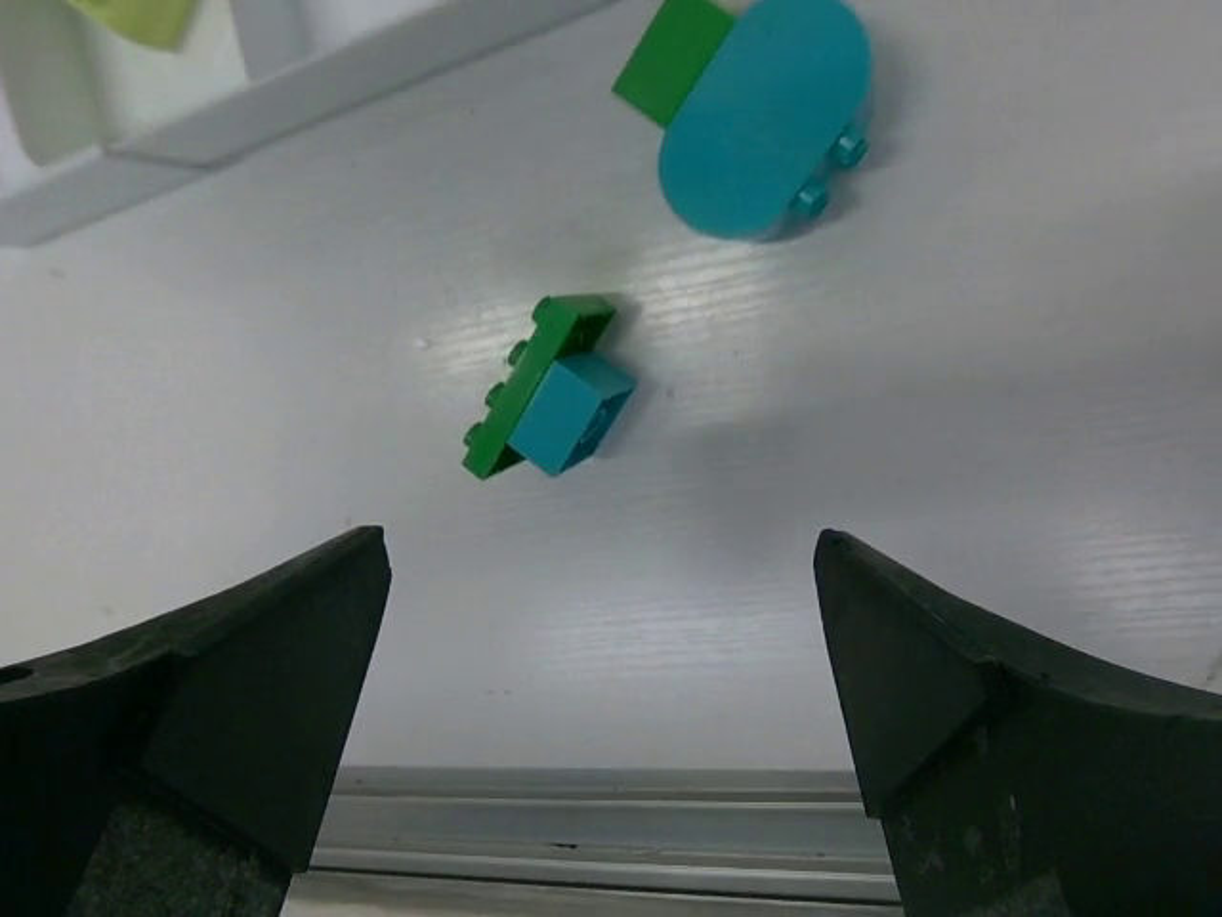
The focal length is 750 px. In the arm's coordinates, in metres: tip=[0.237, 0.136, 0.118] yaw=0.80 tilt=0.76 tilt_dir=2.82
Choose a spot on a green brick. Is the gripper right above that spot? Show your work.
Green brick: at (690, 29)
Spot straight below the gripper: (733, 456)
Gap right in the image ≈ -0.005 m
Gap up in the image ≈ 0.115 m
Image right, in the arm's axes = (cos(yaw), sin(yaw)) = (cos(0.80), sin(0.80)) = (0.697, 0.717)
Image up, in the arm's axes = (-sin(yaw), cos(yaw)) = (-0.717, 0.697)
Move = gap right × image right + gap up × image up = -0.005 × (0.697, 0.717) + 0.115 × (-0.717, 0.697) = (-0.086, 0.077) m
New position = tip + move = (0.237, 0.136) + (-0.086, 0.077) = (0.151, 0.213) m
Distance to move = √((-0.086)² + 0.077²) = 0.115 m
Lined up (within 0.02 m)? 0.115 ≥ 0.02, so no
